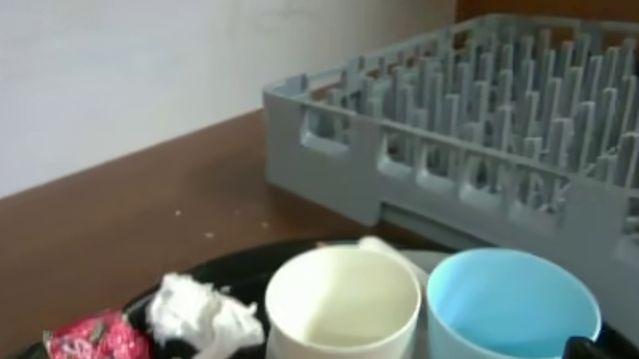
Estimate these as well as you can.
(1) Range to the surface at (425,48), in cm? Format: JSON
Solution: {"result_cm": 73.5}
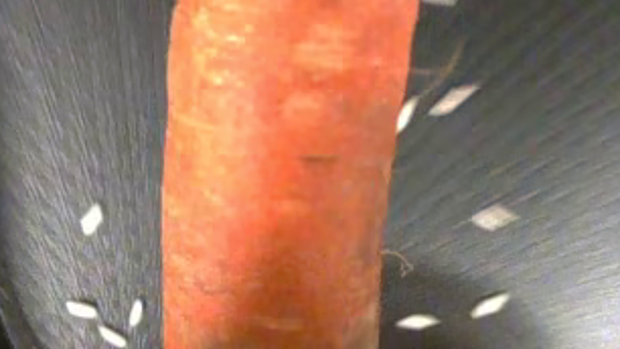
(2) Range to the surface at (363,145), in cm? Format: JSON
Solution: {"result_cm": 7.7}
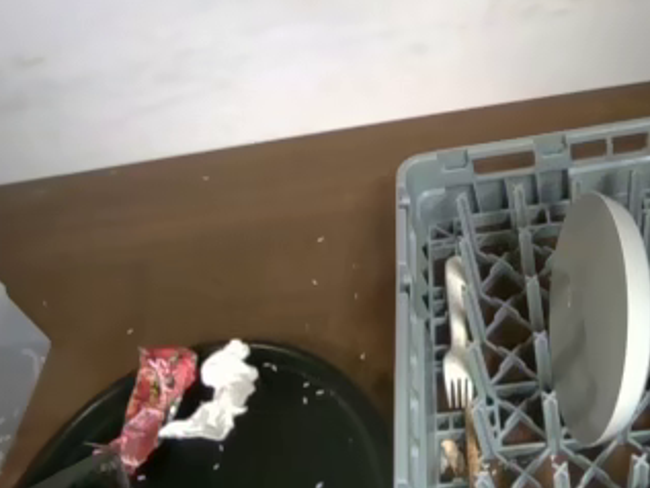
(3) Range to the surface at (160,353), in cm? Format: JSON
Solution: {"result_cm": 68.9}
